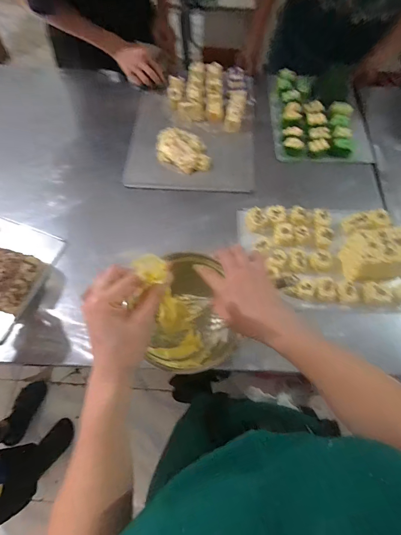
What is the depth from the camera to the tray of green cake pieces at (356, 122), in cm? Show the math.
Opposite edges: (270, 120), (362, 120)
Actual size across the view ≈ 26.3 cm
Size in the image = 362 − 270 = 92 px
Focal length ≈ 300 px
Depth = focal length × actual size ÷ size in the image = 300 × 26.3 ÷ 92 = 85.8 cm
